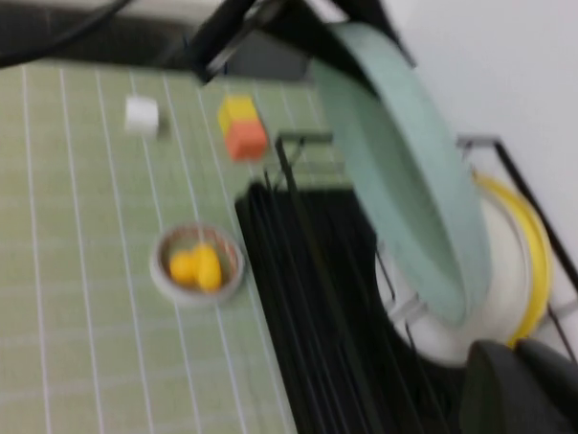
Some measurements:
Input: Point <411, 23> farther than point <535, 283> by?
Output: 334 millimetres.
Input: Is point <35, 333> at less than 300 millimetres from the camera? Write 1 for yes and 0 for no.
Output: 0
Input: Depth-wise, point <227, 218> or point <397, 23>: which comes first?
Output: Point <227, 218>.
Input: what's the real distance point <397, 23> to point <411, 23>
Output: 31 millimetres.
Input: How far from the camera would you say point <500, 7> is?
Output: 700 millimetres.
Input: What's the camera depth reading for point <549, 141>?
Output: 643 millimetres.
